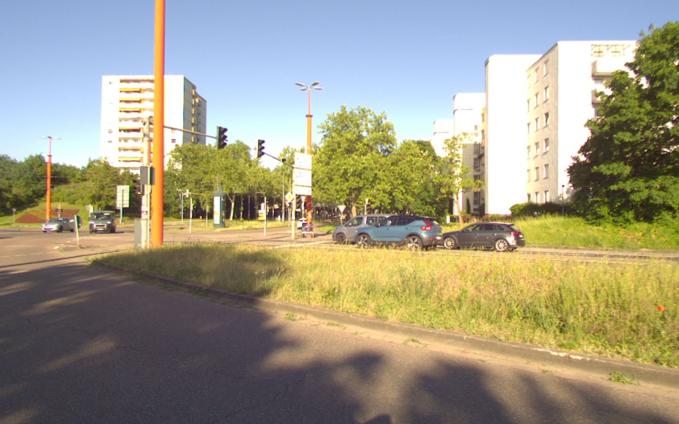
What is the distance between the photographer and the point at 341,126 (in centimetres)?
6002

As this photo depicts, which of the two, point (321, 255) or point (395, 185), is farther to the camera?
point (395, 185)

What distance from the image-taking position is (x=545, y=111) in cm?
5077

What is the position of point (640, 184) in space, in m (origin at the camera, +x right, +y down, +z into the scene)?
(17.69, -1.55, 27.62)

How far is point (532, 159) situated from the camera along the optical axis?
54.5 meters

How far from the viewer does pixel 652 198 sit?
27.4m

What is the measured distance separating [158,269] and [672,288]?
9132 millimetres

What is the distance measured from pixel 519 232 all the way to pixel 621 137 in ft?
31.7

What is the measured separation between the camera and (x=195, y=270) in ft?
31.9

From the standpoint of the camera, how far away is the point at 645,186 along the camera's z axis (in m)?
27.9

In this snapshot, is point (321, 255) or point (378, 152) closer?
point (321, 255)

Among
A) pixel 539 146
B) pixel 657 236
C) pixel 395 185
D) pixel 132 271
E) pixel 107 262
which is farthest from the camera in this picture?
pixel 395 185

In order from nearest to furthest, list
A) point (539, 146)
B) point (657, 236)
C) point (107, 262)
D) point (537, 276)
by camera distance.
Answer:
point (537, 276) < point (107, 262) < point (657, 236) < point (539, 146)

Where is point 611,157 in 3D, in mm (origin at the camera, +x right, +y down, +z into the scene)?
(17787, -3484, 30665)

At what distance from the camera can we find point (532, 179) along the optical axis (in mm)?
54422

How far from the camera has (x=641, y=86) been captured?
2629cm

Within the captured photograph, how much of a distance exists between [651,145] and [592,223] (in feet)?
21.4

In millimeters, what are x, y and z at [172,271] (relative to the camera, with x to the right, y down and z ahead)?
(-3546, 1214, 9943)

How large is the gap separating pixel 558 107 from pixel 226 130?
3692cm

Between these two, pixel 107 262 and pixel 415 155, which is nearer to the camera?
pixel 107 262

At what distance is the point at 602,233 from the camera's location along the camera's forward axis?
2997 centimetres

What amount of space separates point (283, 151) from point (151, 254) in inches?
2579

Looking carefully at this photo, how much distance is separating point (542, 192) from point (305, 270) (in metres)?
48.2
